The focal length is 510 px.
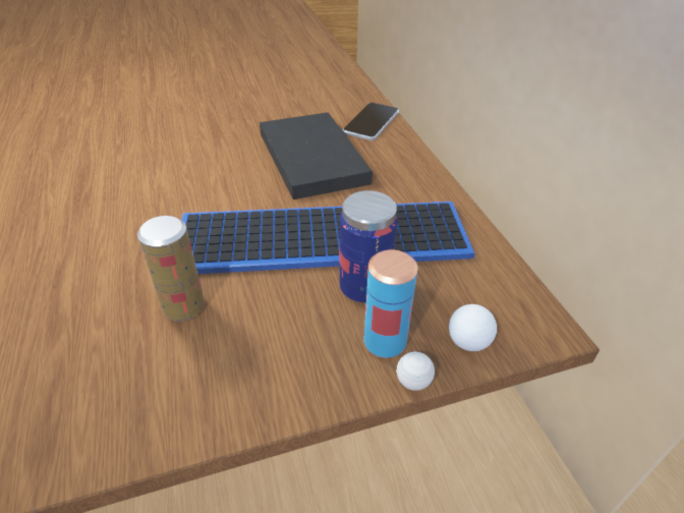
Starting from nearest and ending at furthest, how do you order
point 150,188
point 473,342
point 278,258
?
point 473,342
point 278,258
point 150,188

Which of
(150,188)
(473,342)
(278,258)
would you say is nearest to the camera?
(473,342)

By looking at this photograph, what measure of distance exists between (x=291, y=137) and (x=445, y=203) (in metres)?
0.323

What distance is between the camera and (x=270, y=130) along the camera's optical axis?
97.2 centimetres

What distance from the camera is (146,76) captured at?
3.994 ft

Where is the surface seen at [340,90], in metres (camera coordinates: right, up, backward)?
(-0.003, 0.388, -1.182)

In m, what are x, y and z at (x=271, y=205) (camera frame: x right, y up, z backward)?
(-0.117, 0.085, -0.842)

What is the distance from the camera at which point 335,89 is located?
3.889ft

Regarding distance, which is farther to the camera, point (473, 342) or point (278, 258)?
point (278, 258)

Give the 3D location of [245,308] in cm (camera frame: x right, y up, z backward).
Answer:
(-12.6, -6.9, -67.0)

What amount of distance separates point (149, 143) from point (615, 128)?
35.35 inches

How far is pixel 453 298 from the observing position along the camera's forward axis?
0.687m

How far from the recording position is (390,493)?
1280 mm

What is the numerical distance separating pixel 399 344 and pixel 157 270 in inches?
11.58

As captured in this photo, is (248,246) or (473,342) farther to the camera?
(248,246)

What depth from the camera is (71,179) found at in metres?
0.890

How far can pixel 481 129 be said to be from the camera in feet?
4.649

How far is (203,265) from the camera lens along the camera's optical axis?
71.2 cm

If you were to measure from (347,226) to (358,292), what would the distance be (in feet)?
0.331

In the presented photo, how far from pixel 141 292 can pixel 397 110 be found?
66.6 cm

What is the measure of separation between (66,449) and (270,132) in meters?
0.633

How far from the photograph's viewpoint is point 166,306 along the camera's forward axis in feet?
2.080
